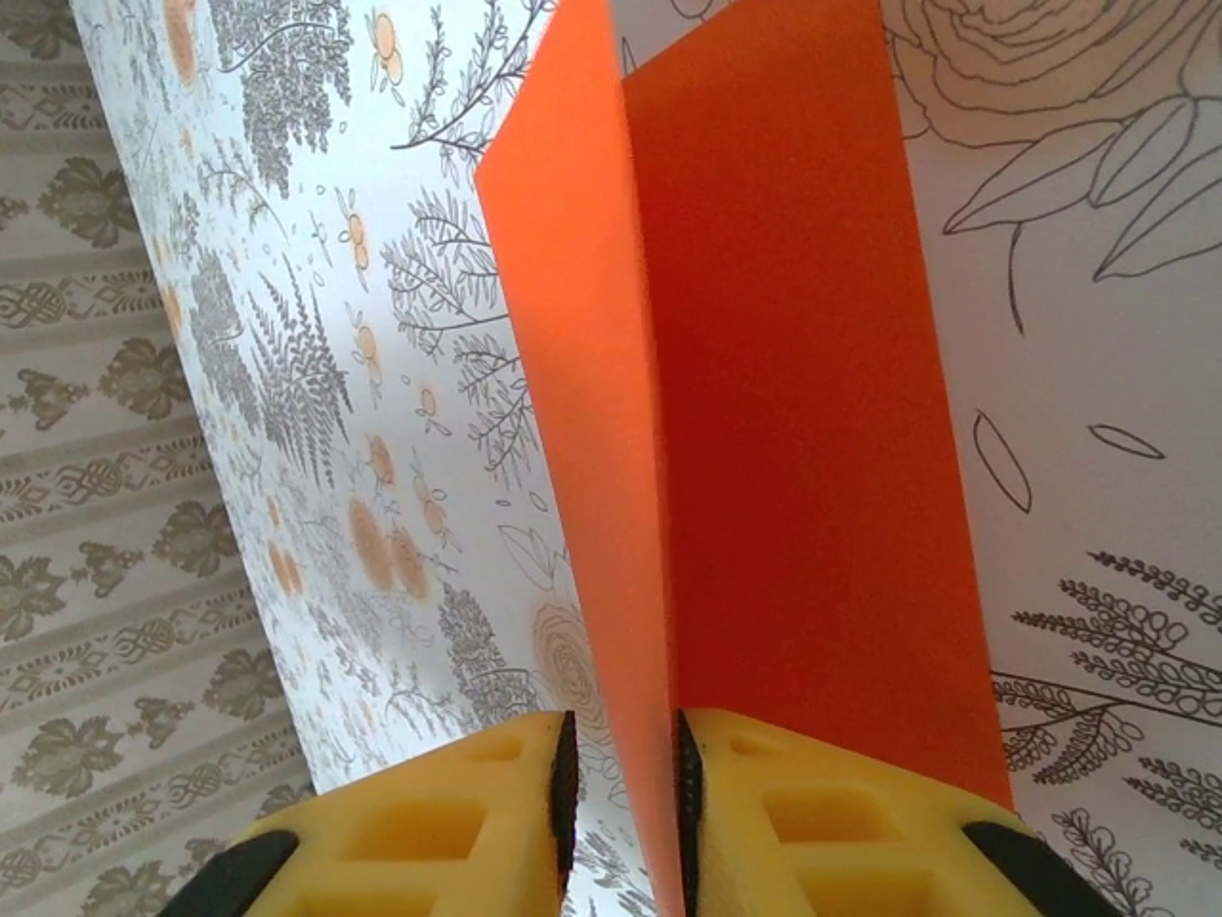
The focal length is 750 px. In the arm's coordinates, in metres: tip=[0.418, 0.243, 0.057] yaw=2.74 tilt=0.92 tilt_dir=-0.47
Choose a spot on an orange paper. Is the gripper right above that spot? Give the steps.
Orange paper: at (701, 224)
Going straight down, the gripper lands at: (829, 623)
Gap right in the image ≈ -0.029 m
Gap up in the image ≈ 0.058 m
Image right, in the arm's axes = (cos(yaw), sin(yaw)) = (cos(2.74), sin(2.74)) = (-0.920, 0.391)
Image up, in the arm's axes = (-sin(yaw), cos(yaw)) = (-0.391, -0.920)
Move = gap right × image right + gap up × image up = -0.029 × (-0.920, 0.391) + 0.058 × (-0.391, -0.920) = (0.004, -0.065) m
New position = tip + move = (0.418, 0.243) + (0.004, -0.065) = (0.422, 0.178) m
Distance to move = √(0.004² + (-0.065)²) = 0.065 m
Lined up (within 0.02 m)? 0.065 ≥ 0.02, so no
